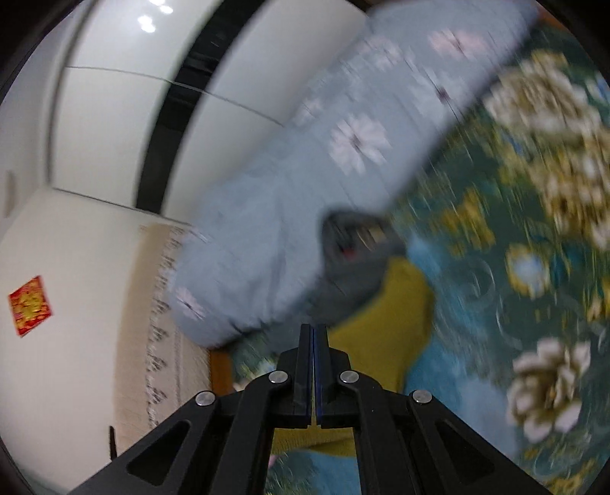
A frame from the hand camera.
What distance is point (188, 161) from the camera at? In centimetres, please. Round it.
~126 centimetres

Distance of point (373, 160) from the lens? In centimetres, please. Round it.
~51 centimetres

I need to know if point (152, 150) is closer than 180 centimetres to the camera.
yes

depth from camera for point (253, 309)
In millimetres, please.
~767 millimetres

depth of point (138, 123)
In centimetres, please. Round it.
~94 centimetres

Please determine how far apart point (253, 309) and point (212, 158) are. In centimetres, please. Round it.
~105 centimetres

